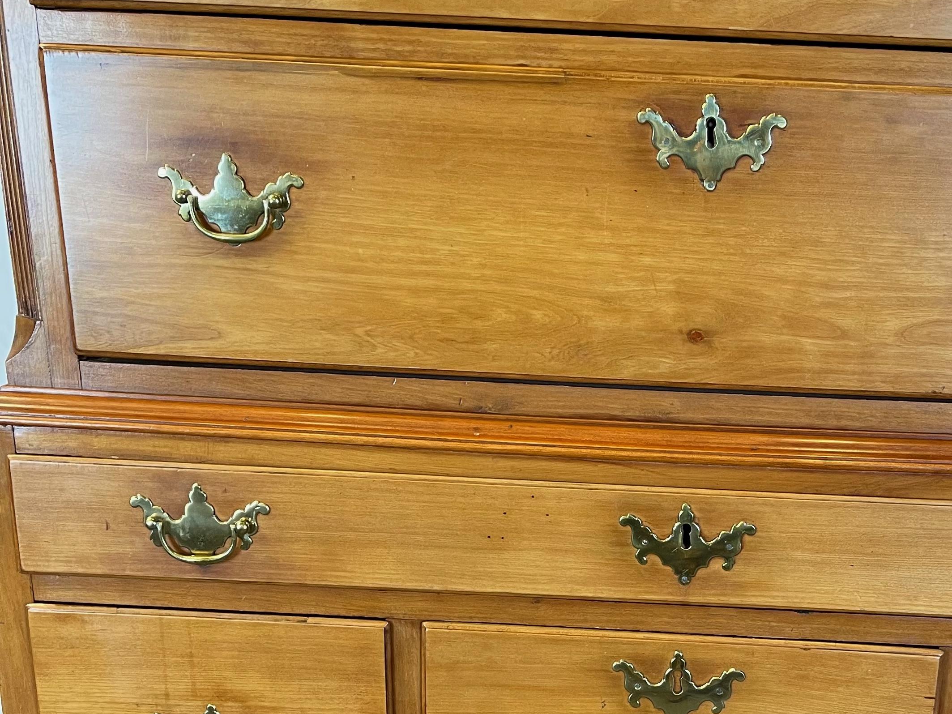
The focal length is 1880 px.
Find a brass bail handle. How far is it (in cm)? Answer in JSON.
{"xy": [232, 203], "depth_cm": 122.8}
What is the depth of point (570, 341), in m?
1.26
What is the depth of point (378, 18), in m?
1.21
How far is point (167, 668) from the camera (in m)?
1.30
